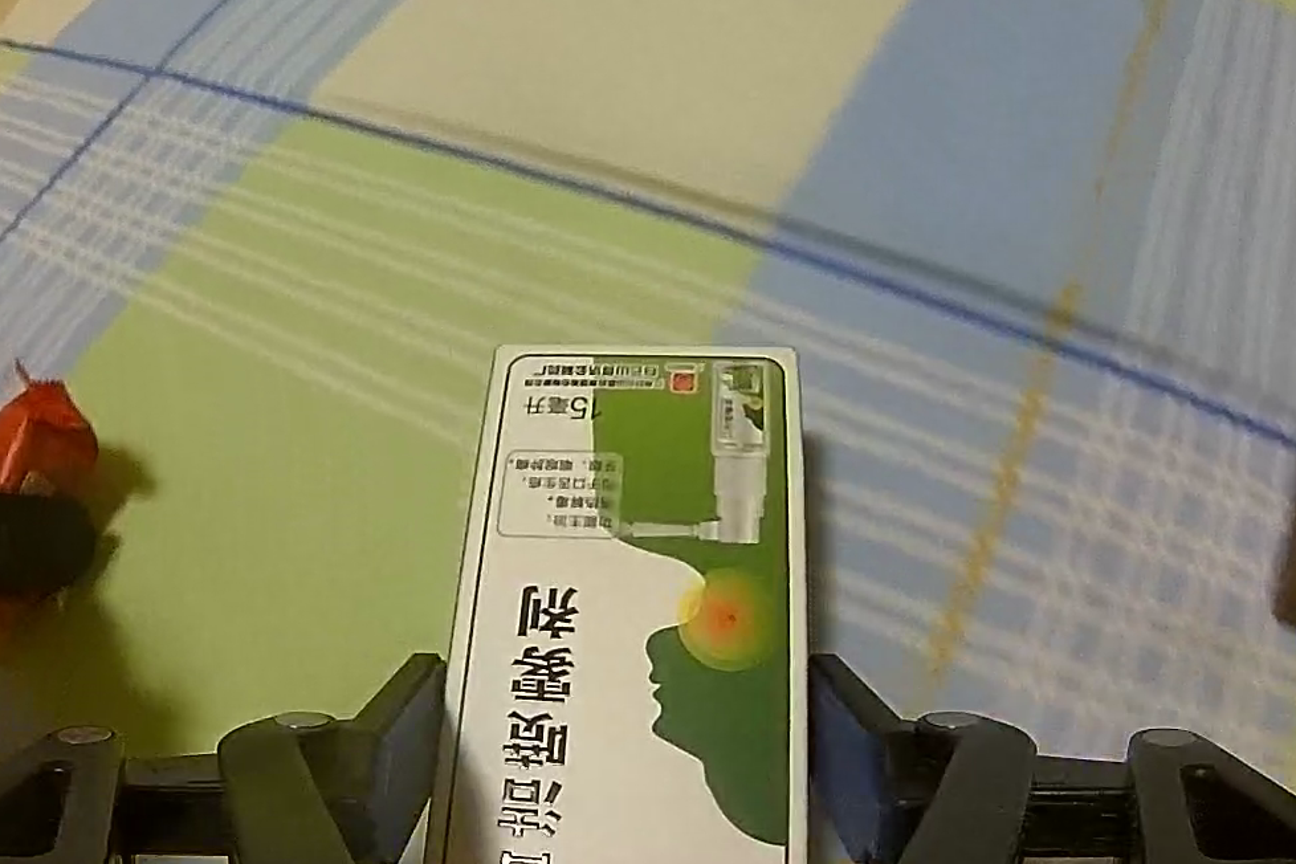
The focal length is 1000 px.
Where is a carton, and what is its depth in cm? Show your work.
Pixel: (623, 734)
Opposite edges: (452, 648), (805, 650)
Size in the image = sqrt((805 - 452)^2 + (650 - 648)^2) = 353 px
True size ≈ 4.7 cm
Distance from the camera = focal length * true size / size in the image = 1000 * 4.7 / 353 = 13.3 cm
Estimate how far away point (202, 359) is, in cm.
22.5
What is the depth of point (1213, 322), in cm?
19.7
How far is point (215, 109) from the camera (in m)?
0.273
